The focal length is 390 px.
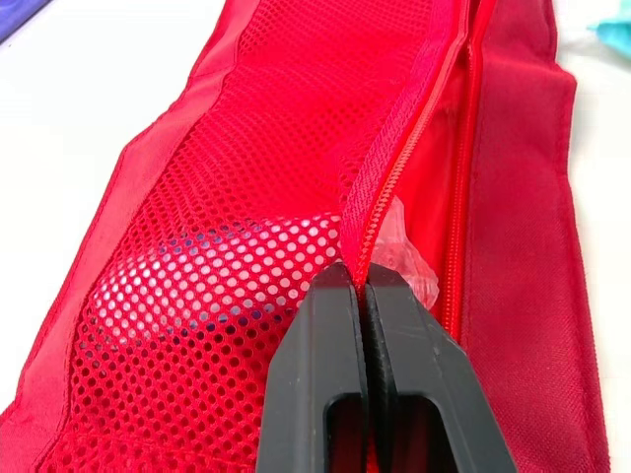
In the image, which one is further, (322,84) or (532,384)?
(322,84)

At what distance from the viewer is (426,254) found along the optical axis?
129mm

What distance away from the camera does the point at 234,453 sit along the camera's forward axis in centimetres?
9.7

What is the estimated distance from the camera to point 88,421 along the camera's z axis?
114mm

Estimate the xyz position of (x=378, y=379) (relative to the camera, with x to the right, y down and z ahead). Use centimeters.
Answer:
(1.0, 2.4, 6.3)

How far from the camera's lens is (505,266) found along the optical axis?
0.129m

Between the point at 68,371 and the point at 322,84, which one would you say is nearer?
the point at 68,371

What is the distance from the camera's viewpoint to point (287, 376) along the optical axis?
0.061 meters

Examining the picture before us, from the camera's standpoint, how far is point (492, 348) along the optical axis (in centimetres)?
11.8

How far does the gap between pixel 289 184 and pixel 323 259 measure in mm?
35

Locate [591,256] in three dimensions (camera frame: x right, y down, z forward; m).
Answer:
(0.087, 0.007, 0.122)

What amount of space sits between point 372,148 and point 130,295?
91 mm

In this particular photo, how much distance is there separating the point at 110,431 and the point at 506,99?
0.592 ft

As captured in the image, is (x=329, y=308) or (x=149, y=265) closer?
(x=329, y=308)

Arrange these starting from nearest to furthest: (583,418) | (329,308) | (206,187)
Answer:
1. (329,308)
2. (583,418)
3. (206,187)

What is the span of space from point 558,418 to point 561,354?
0.059 ft

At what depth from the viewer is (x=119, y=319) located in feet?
0.403

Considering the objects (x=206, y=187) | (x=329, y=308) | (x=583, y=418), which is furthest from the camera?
(x=206, y=187)

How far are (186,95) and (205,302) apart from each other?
0.124 metres

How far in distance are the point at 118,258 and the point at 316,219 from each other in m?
0.075

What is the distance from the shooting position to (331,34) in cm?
17.6

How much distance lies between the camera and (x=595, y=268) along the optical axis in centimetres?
12.0

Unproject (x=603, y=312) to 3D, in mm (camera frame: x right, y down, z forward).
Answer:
(85, 23, 113)
